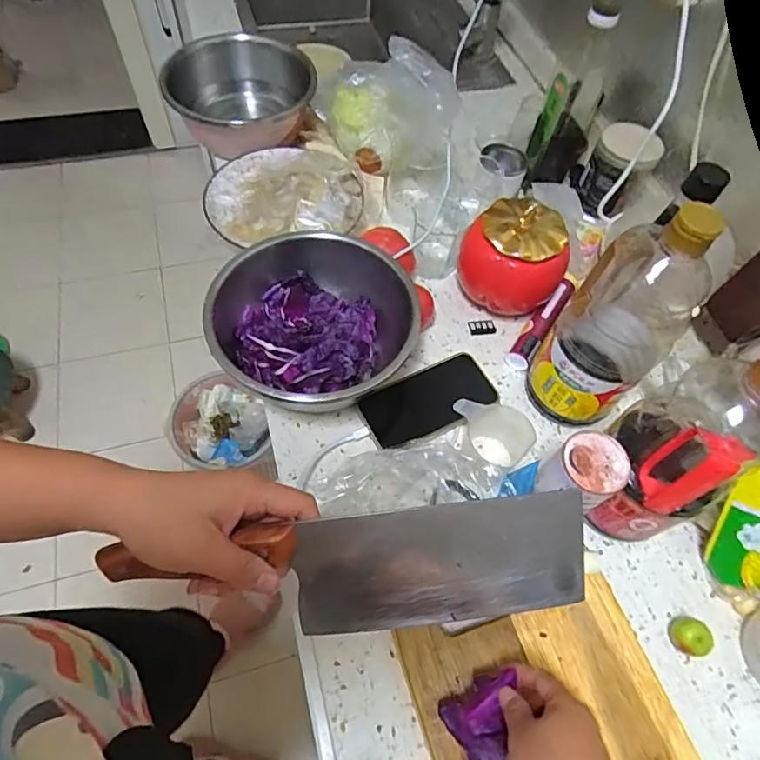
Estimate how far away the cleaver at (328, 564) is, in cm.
33.3
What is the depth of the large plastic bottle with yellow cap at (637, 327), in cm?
47.2
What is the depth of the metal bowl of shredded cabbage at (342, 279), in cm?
55.6
